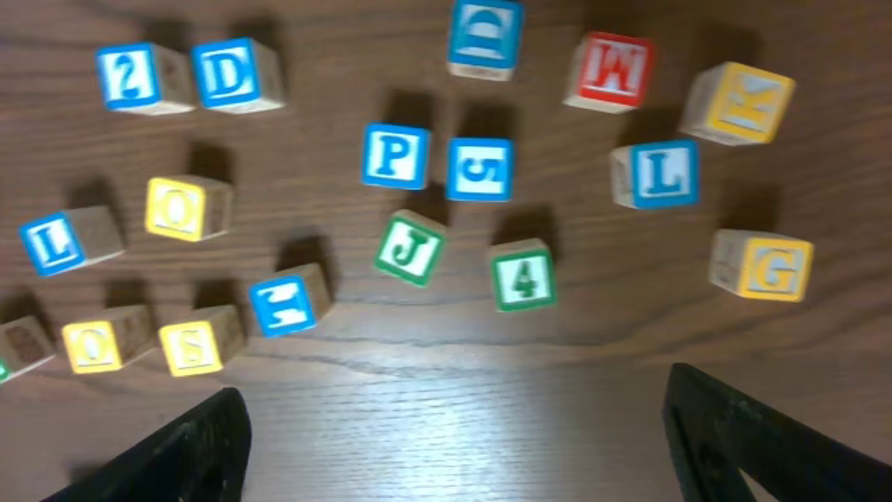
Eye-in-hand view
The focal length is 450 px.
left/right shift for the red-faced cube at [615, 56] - right 8 cm
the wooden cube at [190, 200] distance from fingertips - 20 cm
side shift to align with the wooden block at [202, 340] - left 13 cm
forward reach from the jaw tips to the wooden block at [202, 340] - 13 cm
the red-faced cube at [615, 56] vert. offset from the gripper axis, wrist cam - up 7 cm
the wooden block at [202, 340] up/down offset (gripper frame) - down 8 cm
